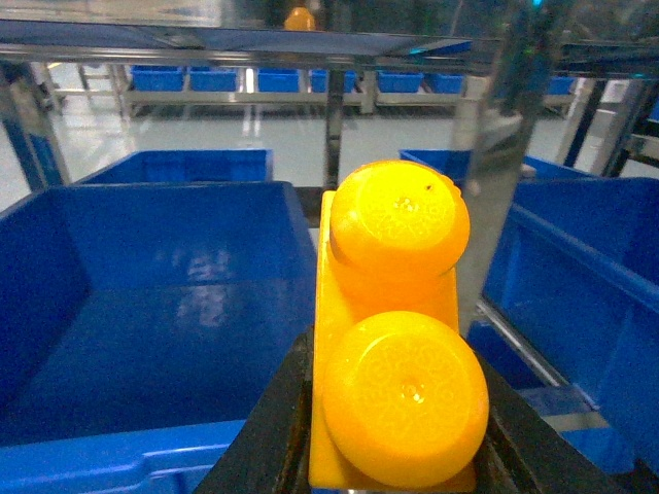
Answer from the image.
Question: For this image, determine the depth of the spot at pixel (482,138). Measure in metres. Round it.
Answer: 0.25 metres

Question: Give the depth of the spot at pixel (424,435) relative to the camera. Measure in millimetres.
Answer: 63 millimetres

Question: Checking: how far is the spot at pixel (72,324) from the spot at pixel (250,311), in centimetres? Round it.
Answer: 24 centimetres

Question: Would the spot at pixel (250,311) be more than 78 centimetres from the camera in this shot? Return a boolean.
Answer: false

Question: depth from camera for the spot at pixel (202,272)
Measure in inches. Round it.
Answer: 26 inches

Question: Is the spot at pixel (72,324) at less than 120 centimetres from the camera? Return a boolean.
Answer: true

